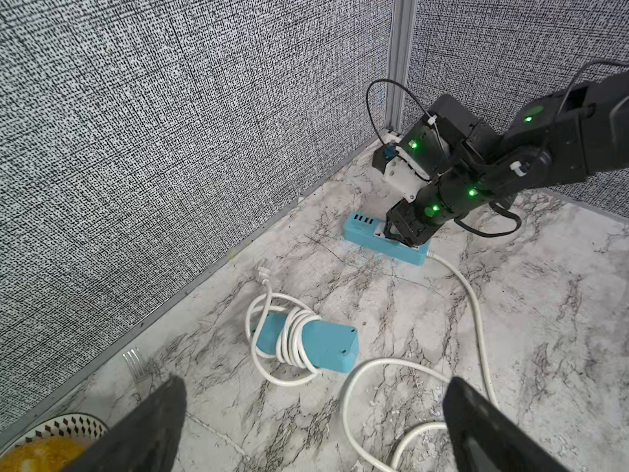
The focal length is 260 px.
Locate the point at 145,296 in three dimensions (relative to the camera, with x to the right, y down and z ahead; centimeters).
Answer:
(-30.9, 10.4, 47.3)

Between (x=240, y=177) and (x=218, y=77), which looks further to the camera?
(x=240, y=177)

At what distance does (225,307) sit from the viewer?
458 mm

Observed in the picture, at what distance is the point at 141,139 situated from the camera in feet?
1.22

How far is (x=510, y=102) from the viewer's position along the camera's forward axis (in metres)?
0.56

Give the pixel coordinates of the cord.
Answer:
[475,303]

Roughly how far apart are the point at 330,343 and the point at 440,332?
0.18 meters

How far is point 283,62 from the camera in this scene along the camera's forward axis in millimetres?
469

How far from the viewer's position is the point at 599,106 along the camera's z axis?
0.709 ft

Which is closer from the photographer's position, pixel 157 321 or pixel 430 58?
pixel 157 321

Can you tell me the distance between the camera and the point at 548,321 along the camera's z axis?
39.6 cm

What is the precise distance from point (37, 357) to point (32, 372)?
2.5 centimetres

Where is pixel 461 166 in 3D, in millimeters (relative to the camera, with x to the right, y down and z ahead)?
(162, -72, 296)

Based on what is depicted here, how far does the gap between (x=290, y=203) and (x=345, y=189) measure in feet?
0.43

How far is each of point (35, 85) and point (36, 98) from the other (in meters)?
0.01

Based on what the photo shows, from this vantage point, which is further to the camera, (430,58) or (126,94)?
(430,58)

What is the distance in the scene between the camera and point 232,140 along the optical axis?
47.0 cm

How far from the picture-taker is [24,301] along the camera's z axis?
0.35 m
